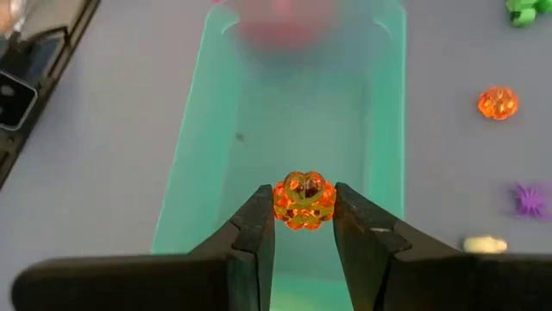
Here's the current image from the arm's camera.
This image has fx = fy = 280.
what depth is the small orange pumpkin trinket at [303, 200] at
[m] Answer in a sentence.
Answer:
The distance between the lens and the small orange pumpkin trinket at [303, 200] is 0.102 metres.
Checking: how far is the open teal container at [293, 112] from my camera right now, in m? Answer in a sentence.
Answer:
From the lens, the open teal container at [293, 112] is about 0.232 metres away.
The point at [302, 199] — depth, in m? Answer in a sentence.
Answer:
The point at [302, 199] lies at roughly 0.102 metres from the camera.
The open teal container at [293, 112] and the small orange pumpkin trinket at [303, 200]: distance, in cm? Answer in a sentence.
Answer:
The real-world distance between the open teal container at [293, 112] and the small orange pumpkin trinket at [303, 200] is approximately 14.0 centimetres.
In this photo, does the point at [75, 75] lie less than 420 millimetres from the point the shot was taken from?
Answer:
Yes.
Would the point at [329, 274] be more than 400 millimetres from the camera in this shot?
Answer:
No.
